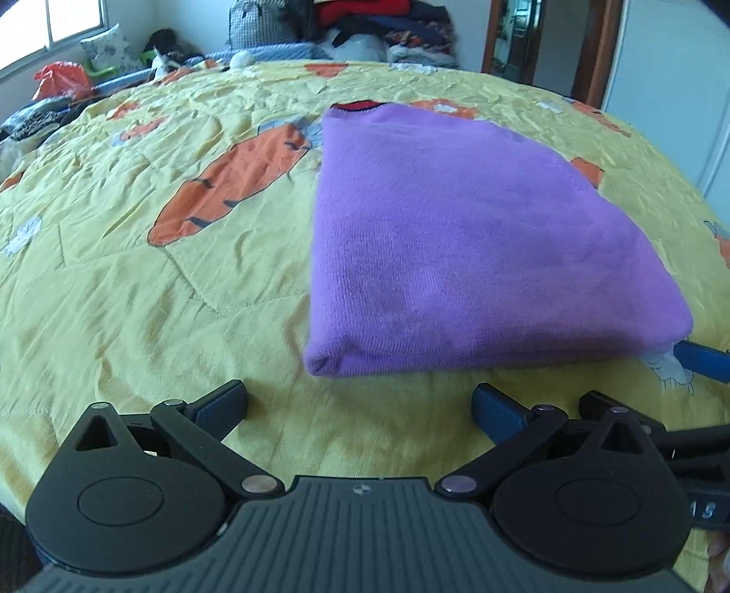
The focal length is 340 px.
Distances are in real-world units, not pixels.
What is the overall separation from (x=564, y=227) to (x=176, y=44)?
3.026 meters

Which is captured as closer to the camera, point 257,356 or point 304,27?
point 257,356

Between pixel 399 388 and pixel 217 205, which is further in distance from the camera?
pixel 217 205

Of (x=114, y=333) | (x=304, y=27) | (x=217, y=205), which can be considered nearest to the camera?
(x=114, y=333)

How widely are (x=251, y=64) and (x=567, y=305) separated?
0.838 metres

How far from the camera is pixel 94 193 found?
10.48 inches

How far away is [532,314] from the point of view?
0.142 meters

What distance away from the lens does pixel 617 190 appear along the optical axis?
27.6 centimetres

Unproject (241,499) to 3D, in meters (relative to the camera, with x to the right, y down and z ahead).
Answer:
(-0.024, 0.038, 0.058)

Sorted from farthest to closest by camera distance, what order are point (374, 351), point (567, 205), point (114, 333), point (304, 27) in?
1. point (304, 27)
2. point (567, 205)
3. point (114, 333)
4. point (374, 351)

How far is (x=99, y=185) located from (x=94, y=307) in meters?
0.204

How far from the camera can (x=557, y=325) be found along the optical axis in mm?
139

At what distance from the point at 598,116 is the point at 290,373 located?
0.802 metres

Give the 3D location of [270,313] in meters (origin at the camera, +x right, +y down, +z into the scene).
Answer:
(-0.047, 0.003, 0.173)

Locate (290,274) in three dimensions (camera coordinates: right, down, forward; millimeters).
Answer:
(-40, -19, 191)

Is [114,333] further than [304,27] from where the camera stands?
No

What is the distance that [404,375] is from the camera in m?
0.149

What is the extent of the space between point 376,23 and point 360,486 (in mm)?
2153

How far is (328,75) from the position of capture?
51.7 cm

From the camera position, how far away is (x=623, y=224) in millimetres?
179

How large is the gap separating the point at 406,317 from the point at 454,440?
0.056 m

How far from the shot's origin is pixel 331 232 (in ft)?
0.538

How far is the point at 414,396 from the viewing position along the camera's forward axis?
143 mm
